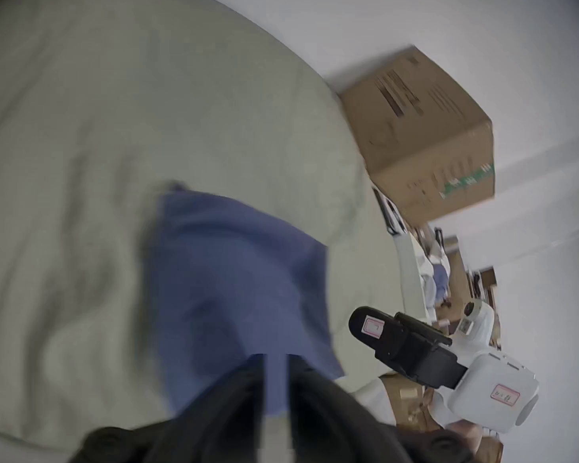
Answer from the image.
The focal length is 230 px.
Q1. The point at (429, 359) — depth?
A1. That's 5.9 in.

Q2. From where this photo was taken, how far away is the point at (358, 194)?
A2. That's 22.7 in.

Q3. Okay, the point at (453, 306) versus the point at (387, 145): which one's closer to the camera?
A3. Going with the point at (387, 145).

